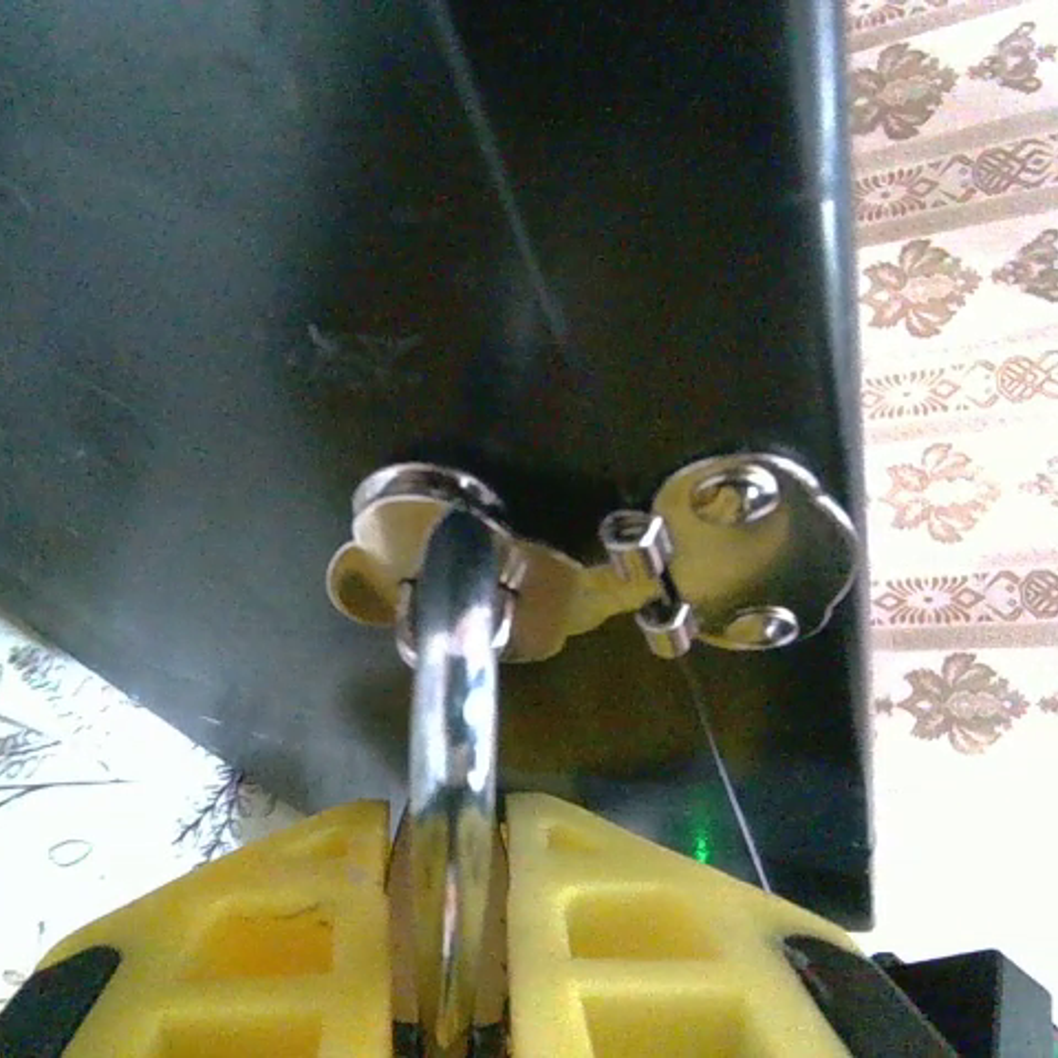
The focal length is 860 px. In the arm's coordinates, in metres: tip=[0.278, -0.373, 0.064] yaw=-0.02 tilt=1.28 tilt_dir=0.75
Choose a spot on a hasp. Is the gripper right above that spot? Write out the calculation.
Hasp: at (543, 605)
Spot straight below the gripper: (130, 836)
Error right in the image ≈ -0.020 m, after correcting for the viewing angle (in raw pixels, the point is right of the landing spot)
Error up in the image ≈ 0.022 m
Image right, in the arm's axes = (cos(yaw), sin(yaw)) = (cos(-0.02), sin(-0.02)) = (1.000, -0.020)
Image up, in the arm's axes = (-sin(yaw), cos(yaw)) = (0.020, 1.000)
Move = error right × image right + error up × image up = -0.020 × (1.000, -0.020) + 0.022 × (0.020, 1.000) = (-0.020, 0.022) m
Goal = tip + move = (0.278, -0.373) + (-0.020, 0.022) = (0.258, -0.351) m
Distance to move = √((-0.020)² + 0.022²) = 0.030 m
Lined up (within 0.02 m)? 0.030 ≥ 0.02, so no
